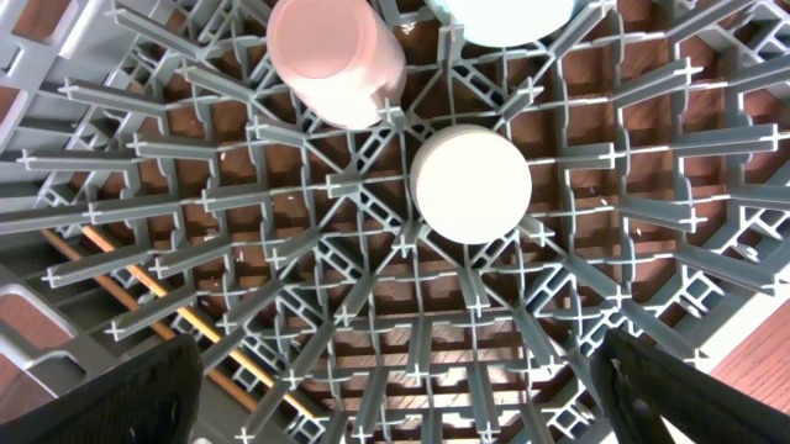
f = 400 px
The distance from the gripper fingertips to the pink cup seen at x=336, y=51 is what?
15.5cm

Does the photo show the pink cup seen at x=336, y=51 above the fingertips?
yes

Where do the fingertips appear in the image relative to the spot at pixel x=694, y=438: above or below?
above

